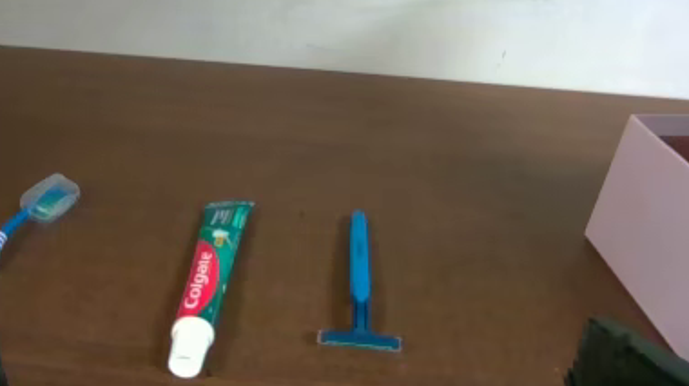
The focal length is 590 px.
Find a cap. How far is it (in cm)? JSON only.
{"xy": [193, 334], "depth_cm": 28.6}
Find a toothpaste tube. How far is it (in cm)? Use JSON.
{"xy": [225, 214], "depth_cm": 38.0}
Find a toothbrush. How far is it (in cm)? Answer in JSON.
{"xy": [51, 196], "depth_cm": 39.1}
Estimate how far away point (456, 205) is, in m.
0.426
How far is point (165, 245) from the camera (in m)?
0.373
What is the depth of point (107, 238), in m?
0.375
